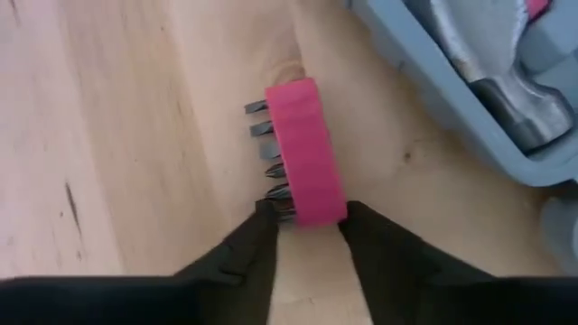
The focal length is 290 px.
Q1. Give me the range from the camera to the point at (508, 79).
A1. The depth is 8.2 centimetres.

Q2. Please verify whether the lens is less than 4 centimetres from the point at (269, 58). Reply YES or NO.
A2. NO

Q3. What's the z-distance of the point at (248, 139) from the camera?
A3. It's roughly 8.8 centimetres from the lens.

